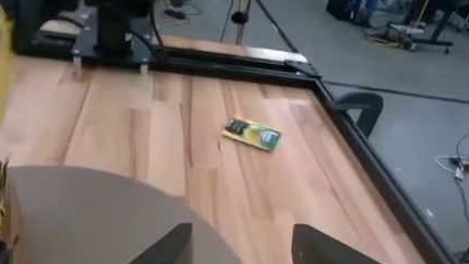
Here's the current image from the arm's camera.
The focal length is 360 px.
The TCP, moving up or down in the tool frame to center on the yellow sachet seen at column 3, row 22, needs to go 6.8 cm up.
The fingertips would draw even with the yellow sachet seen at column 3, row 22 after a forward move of 13.9 cm.
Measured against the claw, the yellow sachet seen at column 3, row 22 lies left.
